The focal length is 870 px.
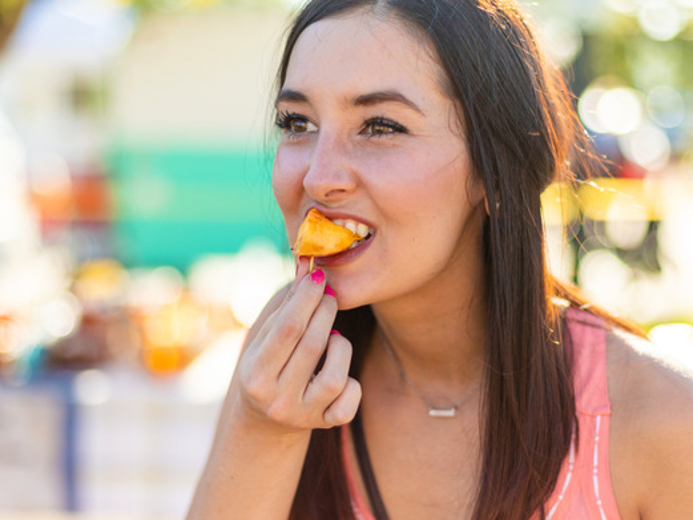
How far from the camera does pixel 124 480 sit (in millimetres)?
3512

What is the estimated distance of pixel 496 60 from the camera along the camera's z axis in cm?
163

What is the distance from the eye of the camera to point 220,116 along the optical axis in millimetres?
12711

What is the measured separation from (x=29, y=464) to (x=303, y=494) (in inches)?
81.2

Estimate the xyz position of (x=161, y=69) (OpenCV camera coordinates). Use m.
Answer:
(-2.69, -2.77, 12.72)

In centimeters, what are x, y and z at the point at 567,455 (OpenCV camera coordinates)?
(40, 35, 158)

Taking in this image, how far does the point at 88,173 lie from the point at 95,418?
12.5 meters

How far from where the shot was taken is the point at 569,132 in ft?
5.95

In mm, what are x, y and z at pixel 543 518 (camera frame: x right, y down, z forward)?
(352, 461, 1558)

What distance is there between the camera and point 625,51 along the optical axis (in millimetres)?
44058

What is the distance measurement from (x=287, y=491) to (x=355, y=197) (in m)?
0.58

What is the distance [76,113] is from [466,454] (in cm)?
1525

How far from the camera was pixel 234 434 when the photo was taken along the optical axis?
1666mm

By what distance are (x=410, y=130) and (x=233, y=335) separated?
10.7 feet

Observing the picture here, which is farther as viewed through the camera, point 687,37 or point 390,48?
point 687,37

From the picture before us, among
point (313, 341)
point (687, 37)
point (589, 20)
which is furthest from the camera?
point (687, 37)

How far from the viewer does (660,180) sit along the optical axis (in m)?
13.7

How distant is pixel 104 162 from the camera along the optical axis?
14.1 m

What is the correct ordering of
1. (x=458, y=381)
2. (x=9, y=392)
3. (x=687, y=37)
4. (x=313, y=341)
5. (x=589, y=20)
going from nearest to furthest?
(x=313, y=341) → (x=458, y=381) → (x=9, y=392) → (x=589, y=20) → (x=687, y=37)

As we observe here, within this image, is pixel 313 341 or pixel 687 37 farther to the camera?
pixel 687 37

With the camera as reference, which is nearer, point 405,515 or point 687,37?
point 405,515

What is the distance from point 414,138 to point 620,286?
8.90m

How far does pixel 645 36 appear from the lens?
142 feet
